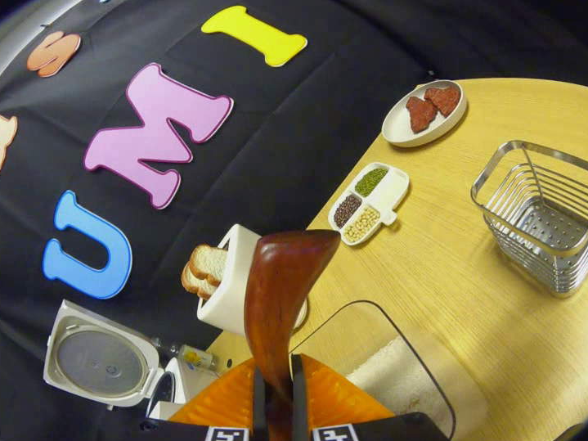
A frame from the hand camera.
deeper of point column 287, row 261 and point column 381, row 254 ... point column 381, row 254
